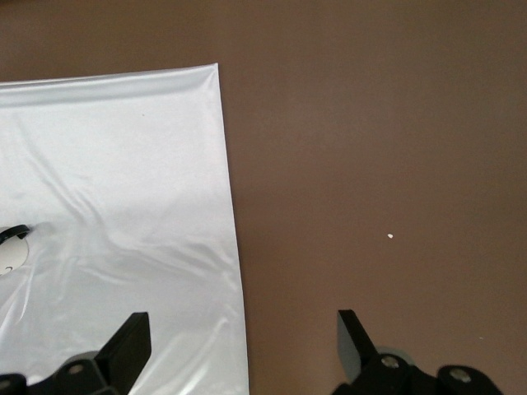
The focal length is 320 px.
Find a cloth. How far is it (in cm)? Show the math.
Position in the image: (114, 172)
Edges: (33, 230), (234, 230)
Apparent span = 234 - 33 = 201 px
Physical span ≈ 39.3 cm
Distance = focal length · physical span / apparent span = 320 · 39.3 / 201 = 62.6 cm
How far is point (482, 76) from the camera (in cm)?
58.7
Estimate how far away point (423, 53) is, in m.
0.582
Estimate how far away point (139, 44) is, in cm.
57.7
